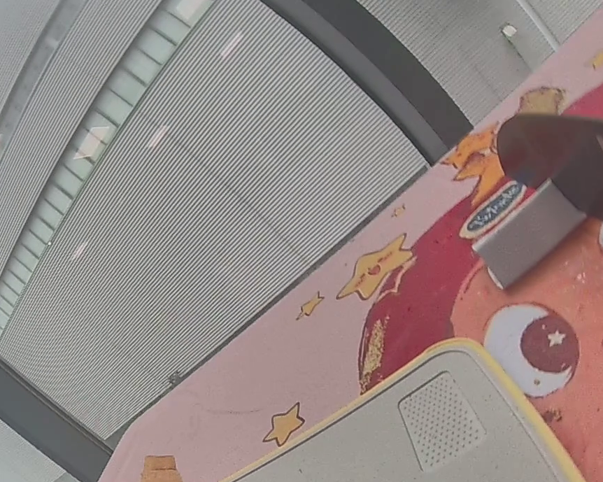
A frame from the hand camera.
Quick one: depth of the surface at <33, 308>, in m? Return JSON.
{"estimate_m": 0.891}
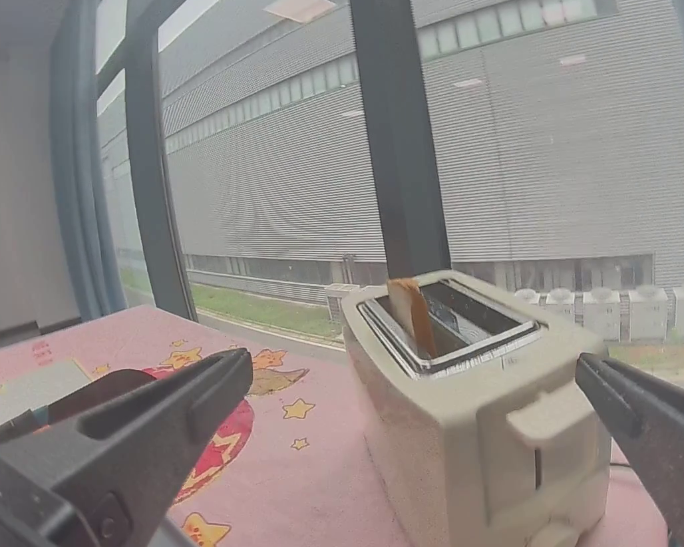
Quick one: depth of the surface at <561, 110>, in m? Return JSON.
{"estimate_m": 0.493}
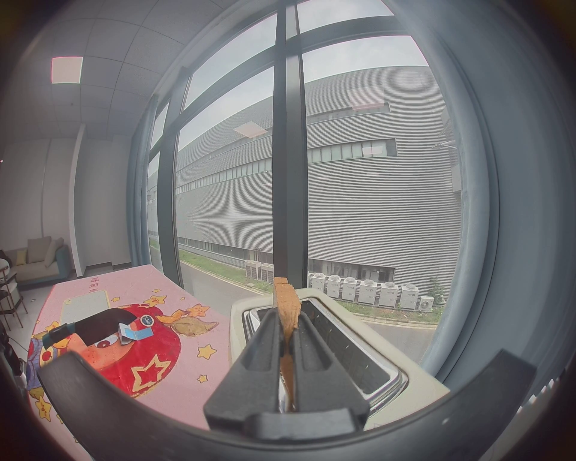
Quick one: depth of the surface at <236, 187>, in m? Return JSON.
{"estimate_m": 0.871}
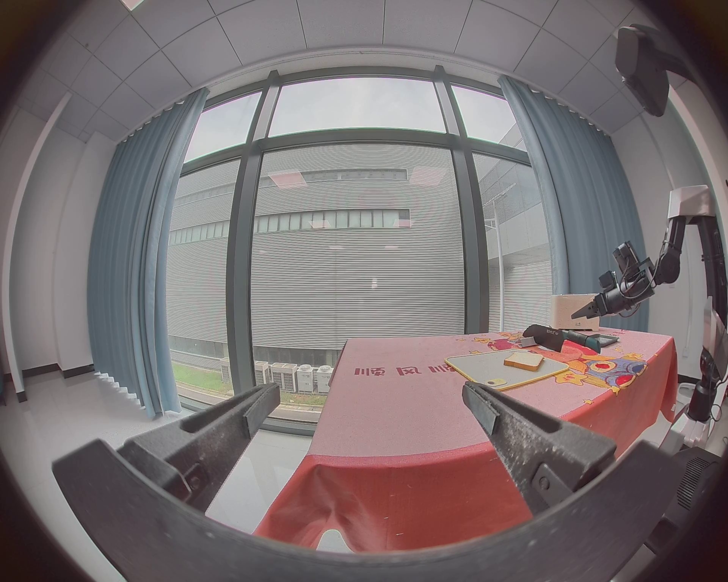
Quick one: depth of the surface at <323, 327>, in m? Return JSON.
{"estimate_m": 1.171}
